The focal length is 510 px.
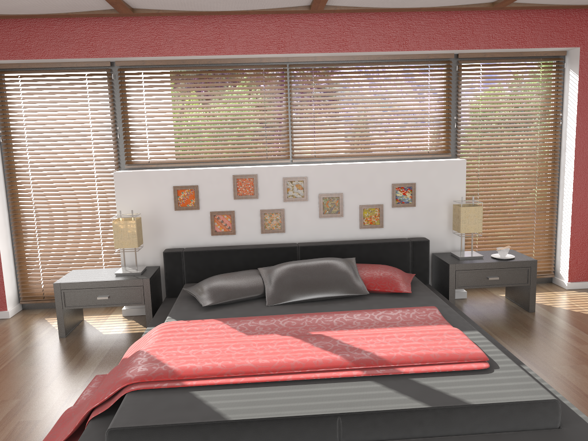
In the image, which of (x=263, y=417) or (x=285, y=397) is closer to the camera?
(x=263, y=417)

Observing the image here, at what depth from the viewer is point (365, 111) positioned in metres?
4.41

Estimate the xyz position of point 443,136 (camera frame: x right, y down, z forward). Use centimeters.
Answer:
(131, -74, 449)

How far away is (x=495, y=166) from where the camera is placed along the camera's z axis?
4564mm

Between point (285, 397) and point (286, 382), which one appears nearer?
point (285, 397)

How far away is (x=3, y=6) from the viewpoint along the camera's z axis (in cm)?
333

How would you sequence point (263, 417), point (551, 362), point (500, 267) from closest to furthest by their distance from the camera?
point (263, 417) < point (551, 362) < point (500, 267)

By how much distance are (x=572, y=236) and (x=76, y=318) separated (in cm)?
427

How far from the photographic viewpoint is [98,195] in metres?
4.39

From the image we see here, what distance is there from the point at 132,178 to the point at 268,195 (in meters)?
1.10

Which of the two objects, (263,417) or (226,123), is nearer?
(263,417)

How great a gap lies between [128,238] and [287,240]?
1.27m

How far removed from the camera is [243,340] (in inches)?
107

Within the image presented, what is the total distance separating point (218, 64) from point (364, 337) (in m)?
2.72

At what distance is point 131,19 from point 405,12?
219 cm

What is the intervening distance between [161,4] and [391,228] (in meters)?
2.47

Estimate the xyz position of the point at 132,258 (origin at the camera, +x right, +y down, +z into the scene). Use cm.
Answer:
(-133, 31, 420)

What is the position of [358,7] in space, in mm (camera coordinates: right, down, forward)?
(481, -1601, 3822)

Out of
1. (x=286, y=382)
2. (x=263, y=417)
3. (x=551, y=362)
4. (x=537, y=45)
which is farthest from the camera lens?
(x=537, y=45)

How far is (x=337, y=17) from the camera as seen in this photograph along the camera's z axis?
4.11 m

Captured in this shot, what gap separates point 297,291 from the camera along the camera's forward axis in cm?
346

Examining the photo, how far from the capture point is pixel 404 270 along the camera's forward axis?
417cm

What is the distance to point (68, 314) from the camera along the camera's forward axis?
12.7ft
